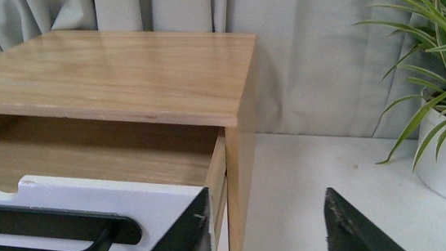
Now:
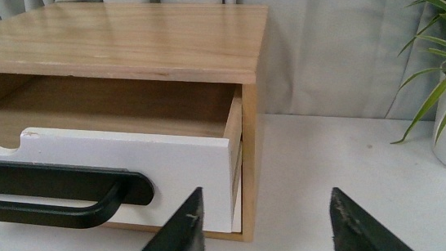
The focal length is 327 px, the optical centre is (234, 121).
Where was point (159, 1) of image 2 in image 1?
[152, 28]
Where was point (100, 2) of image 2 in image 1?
[96, 30]
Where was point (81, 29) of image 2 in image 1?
[76, 64]
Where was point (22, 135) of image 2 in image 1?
[20, 183]
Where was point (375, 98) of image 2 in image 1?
[361, 119]
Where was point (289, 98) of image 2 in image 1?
[279, 119]
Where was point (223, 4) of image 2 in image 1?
[213, 33]
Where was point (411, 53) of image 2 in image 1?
[394, 77]
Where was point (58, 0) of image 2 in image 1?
[55, 28]
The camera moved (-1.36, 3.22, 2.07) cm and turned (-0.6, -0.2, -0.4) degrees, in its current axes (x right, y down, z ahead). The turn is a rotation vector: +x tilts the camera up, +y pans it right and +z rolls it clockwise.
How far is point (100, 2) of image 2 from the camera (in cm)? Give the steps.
Same point in image 1: (96, 30)
Lens distortion: small
With the camera's turn undone = (96, 30) rotated by (0.6, 0.2, 0.4) degrees = (98, 25)
Parallax in y = 25 - 2 = 23 px
Pixels from centre = 25 - 121 = -96 px
Depth = (focal length · move down - pixels from centre · move ahead) / parallax = (327 · 3.22 - (-96) · 2.07) / 23 = (1052.94 - (-198.72)) / 23 = 1251.66 / 23 = 54.4 cm
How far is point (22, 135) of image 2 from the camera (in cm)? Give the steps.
Same point in image 1: (20, 183)
Lens distortion: small
With the camera's turn undone = (20, 183) rotated by (0.6, 0.2, 0.4) degrees = (22, 178)
Parallax in y = 178 - 135 = 43 px
Pixels from centre = 178 - 121 = 57 px
Depth = (focal length · move down - pixels from centre · move ahead) / parallax = (327 · 3.22 - 57 · 2.07) / 43 = (1052.94 - 117.99) / 43 = 934.95 / 43 = 21.7 cm
